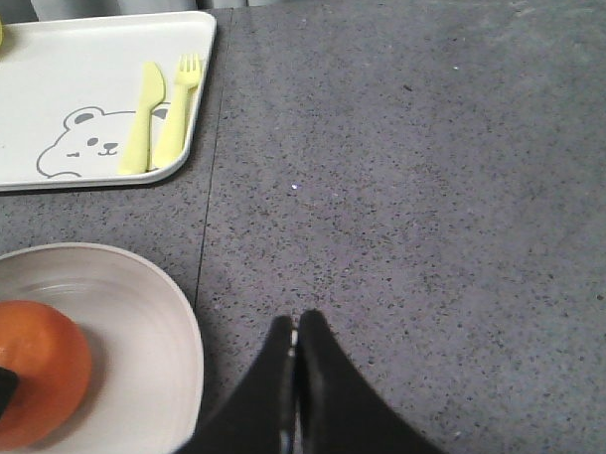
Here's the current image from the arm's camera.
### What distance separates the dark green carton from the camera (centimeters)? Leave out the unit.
dark green carton not found

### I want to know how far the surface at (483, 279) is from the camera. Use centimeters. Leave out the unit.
30

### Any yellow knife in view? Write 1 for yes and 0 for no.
1

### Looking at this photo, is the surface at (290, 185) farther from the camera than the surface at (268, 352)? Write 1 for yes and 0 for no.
1

